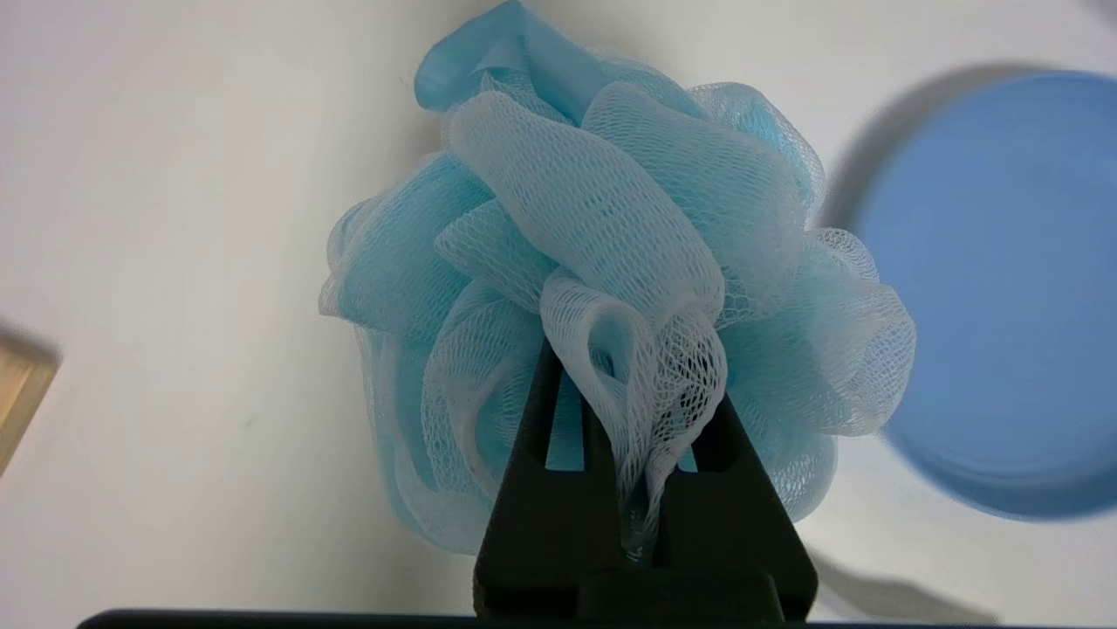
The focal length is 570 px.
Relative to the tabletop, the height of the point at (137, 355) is 0 mm.
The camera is 264 mm above the tabletop.
